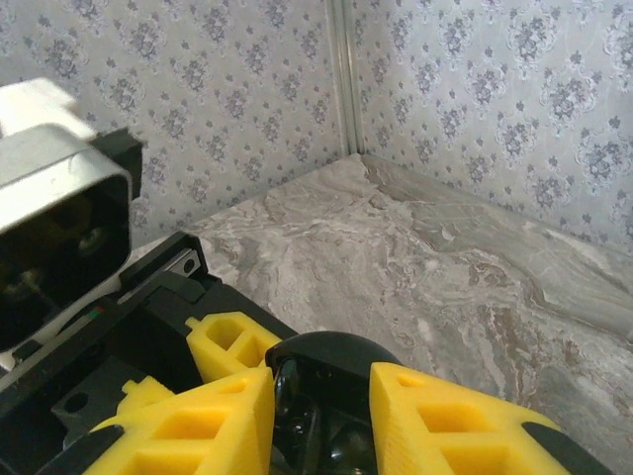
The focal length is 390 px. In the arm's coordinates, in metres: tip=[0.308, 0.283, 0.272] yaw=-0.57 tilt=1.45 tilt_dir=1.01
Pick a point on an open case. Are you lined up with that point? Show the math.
Open case: at (327, 366)
Where the gripper would land if it went straight down: (328, 412)
Error right in the picture ≈ 0.001 m
Error up in the picture ≈ 0.006 m
Picture right, in the arm's axes = (cos(yaw), sin(yaw)) = (cos(-0.57), sin(-0.57)) = (0.842, -0.540)
Picture up, in the arm's axes = (-sin(yaw), cos(yaw)) = (0.540, 0.842)
Move = error right × picture right + error up × picture up = 0.001 × (0.842, -0.540) + 0.006 × (0.540, 0.842) = (0.004, 0.005) m
Target = tip + move = (0.308, 0.283) + (0.004, 0.005) = (0.312, 0.288) m
Distance to move = √(0.004² + 0.005²) = 0.006 m
Lined up (within 0.02 m)? 0.006 < 0.02, so yes
